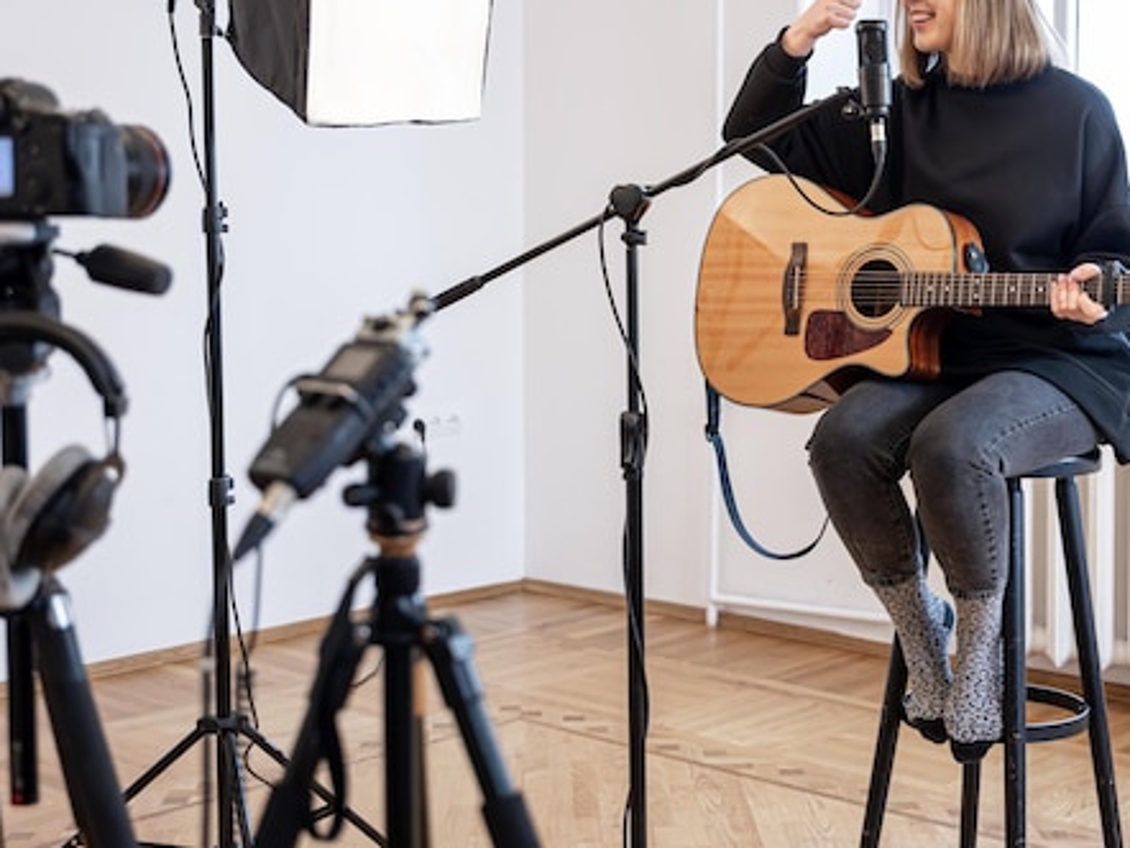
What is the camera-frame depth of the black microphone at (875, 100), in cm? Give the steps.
Edge pixels: (871, 18), (877, 162)
True size parallel to the image plane ≈ 17.0 cm
Apparent size = √((877 − 871)² + (162 − 18)²) = 144 px
Focal length ≈ 1880 px
Depth = focal length × true size / apparent size = 1880 × 17.0 / 144 = 221.9 cm
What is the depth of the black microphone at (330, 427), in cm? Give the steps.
Edge pixels: (425, 296), (235, 561)
True size parallel to the image plane ≈ 22.7 cm
Apparent size = √((425 − 235)² + (561 − 296)²) = 326 px
Depth = focal length × true size / apparent size = 1880 × 22.7 / 326 = 130.9 cm
